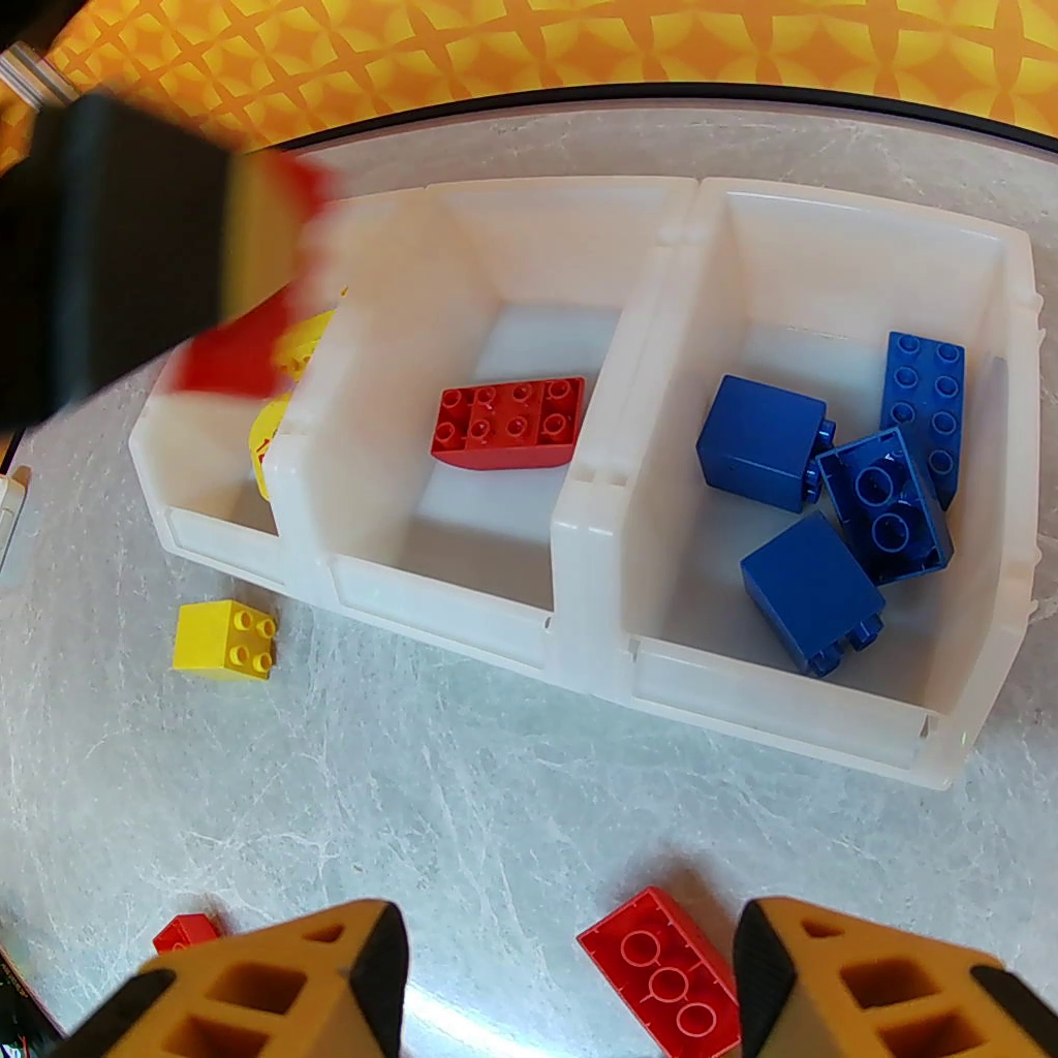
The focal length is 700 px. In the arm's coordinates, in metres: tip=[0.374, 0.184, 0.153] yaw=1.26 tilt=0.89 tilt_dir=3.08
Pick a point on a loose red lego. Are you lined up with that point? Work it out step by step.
Loose red lego: pixel (659, 971)
Where the gripper would land if it went straight down: (684, 859)
Offset right in the image ≈ -0.007 m
Offset up in the image ≈ -0.038 m
Image right, in the arm's axes = (cos(yaw), sin(yaw)) = (cos(1.26), sin(1.26)) = (0.306, 0.952)
Image up, in the arm's axes = (-sin(yaw), cos(yaw)) = (-0.952, 0.306)
Move = offset right × image right + offset up × image up = -0.007 × (0.306, 0.952) + (-0.038) × (-0.952, 0.306) = (0.034, -0.018) m
Goal = tip + move = (0.374, 0.184) + (0.034, -0.018) = (0.408, 0.166) m
Distance to move = √(0.034² + (-0.018)²) = 0.038 m
Lined up (within 0.02 m)? 0.038 ≥ 0.02, so no
